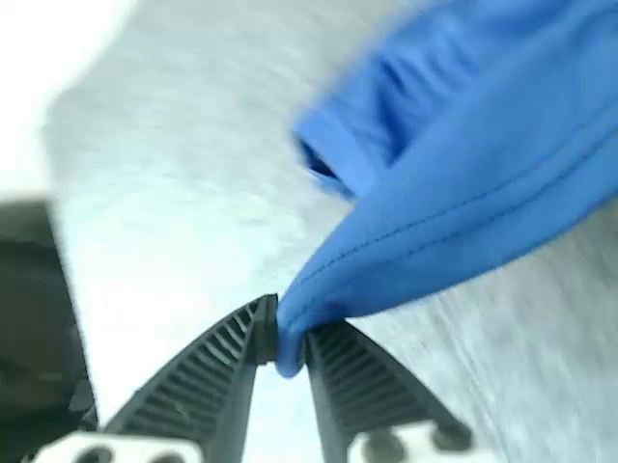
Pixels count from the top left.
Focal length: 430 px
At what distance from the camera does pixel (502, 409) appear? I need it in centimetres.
Approximately 23.9 centimetres.

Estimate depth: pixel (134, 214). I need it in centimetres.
It's about 43.5 centimetres away.

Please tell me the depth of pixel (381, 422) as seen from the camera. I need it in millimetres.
About 83 millimetres from the camera.

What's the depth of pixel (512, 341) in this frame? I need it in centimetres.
Maybe 23.7 centimetres.

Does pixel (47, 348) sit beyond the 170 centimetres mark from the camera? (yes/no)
No.

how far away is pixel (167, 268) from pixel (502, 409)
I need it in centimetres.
approx 29.4 centimetres

